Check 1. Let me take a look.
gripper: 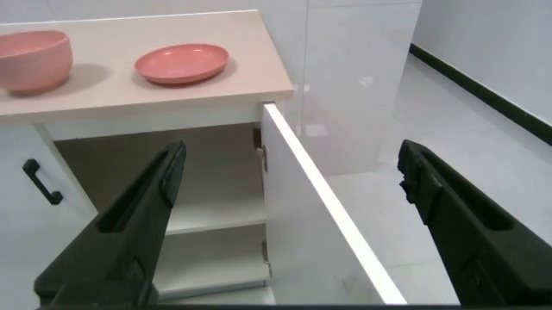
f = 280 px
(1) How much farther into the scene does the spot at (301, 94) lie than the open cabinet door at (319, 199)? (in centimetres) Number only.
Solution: 82.2
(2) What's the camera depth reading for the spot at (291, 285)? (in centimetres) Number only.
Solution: 55.9
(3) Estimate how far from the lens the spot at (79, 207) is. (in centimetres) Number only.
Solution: 56.5
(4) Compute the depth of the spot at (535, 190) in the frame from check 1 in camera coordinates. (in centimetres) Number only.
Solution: 125.5
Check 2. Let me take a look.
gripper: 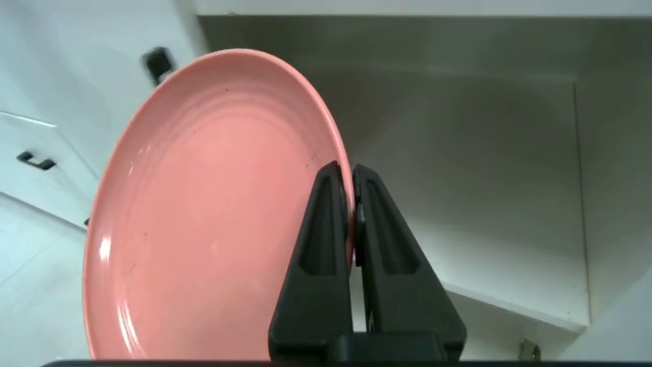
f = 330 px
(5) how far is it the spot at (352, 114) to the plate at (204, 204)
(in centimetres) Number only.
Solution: 52.9
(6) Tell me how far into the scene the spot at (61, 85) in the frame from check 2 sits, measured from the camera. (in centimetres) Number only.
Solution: 47.6
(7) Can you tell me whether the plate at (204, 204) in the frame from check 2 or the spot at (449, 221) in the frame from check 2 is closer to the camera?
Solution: plate at (204, 204) in the frame from check 2
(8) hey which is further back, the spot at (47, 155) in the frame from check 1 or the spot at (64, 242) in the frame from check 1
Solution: spot at (64, 242) in the frame from check 1
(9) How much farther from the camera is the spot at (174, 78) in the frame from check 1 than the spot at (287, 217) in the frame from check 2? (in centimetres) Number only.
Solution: 31.1
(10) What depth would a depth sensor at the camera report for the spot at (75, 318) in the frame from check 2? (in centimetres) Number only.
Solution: 90.7
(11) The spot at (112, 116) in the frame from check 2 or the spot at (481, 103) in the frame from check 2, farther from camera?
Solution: spot at (481, 103) in the frame from check 2
